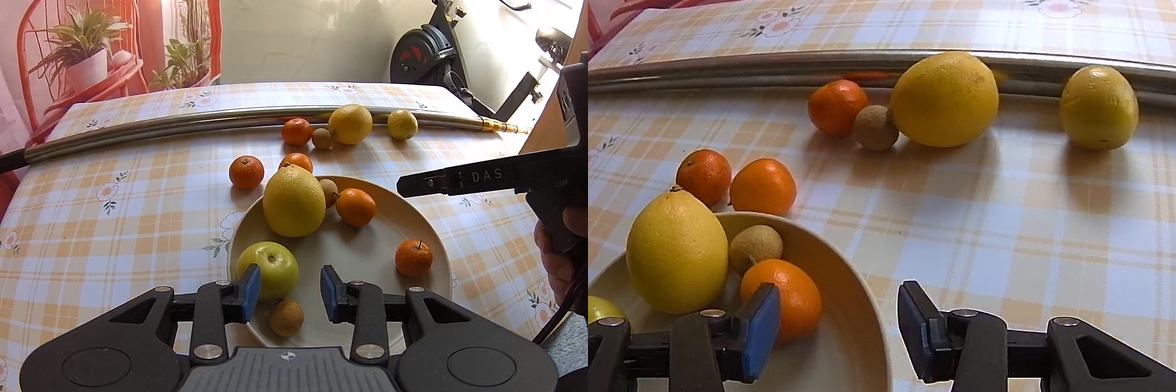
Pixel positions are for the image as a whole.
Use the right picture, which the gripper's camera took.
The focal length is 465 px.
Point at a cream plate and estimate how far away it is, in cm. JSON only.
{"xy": [848, 296], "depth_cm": 20.6}
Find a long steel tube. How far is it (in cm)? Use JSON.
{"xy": [736, 66], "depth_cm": 37.1}
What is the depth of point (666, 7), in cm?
75.7
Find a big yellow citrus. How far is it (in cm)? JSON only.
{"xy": [677, 256], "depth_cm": 21.1}
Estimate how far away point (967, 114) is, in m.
0.244
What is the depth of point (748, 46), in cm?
44.1
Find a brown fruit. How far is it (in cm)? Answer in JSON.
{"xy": [875, 128], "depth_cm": 27.8}
